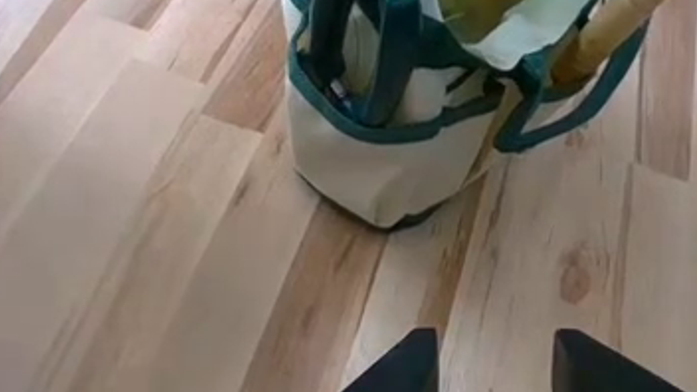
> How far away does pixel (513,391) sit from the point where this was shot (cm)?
Somewhere near 31.5 cm.
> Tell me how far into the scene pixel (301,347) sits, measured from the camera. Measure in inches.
Estimated at 12.6 in.
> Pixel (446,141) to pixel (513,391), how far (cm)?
approx 13.7 cm
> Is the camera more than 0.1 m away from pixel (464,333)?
Yes.
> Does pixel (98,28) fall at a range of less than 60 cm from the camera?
Yes.
